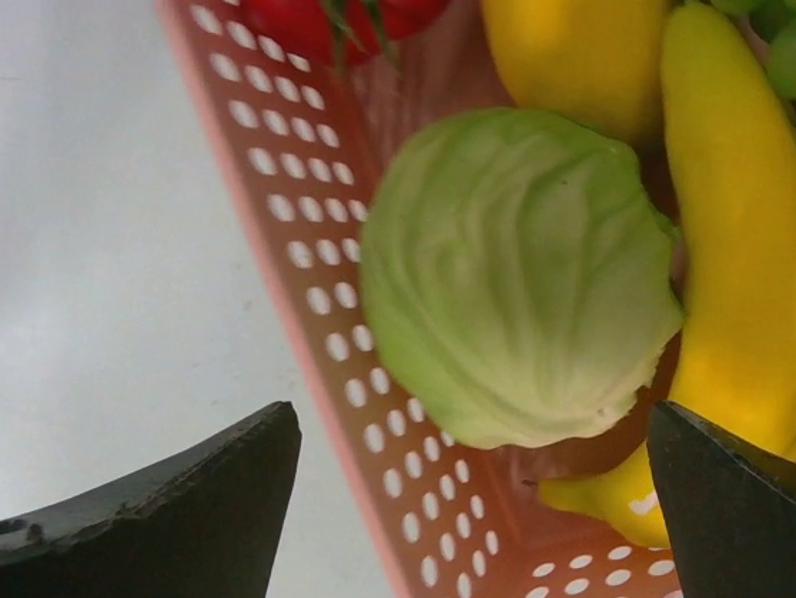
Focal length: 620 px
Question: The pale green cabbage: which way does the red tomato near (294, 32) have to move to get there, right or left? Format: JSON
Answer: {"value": "right"}

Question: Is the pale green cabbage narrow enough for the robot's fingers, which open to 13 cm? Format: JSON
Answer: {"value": true}

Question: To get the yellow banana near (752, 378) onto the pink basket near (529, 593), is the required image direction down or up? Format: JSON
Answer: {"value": "down"}

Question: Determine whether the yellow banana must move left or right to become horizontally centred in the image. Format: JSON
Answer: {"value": "left"}

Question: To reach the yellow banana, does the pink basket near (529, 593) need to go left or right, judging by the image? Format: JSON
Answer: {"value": "right"}

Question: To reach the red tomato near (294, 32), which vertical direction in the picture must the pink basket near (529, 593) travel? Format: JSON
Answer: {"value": "up"}

